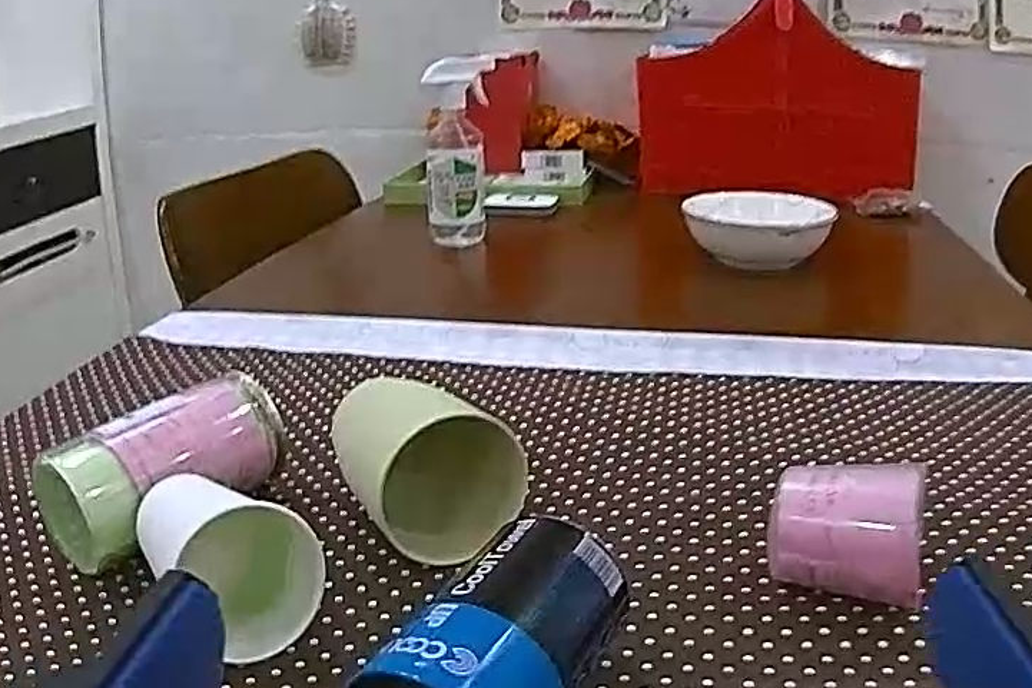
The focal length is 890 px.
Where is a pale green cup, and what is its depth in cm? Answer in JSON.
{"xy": [438, 469], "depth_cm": 45.4}
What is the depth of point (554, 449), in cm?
53.8
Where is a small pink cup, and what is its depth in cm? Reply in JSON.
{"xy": [843, 528], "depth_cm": 36.5}
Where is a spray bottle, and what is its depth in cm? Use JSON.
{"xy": [454, 148], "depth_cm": 99.5}
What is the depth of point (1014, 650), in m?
0.087
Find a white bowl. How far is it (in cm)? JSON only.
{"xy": [765, 231], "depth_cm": 87.1}
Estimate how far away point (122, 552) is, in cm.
38.9
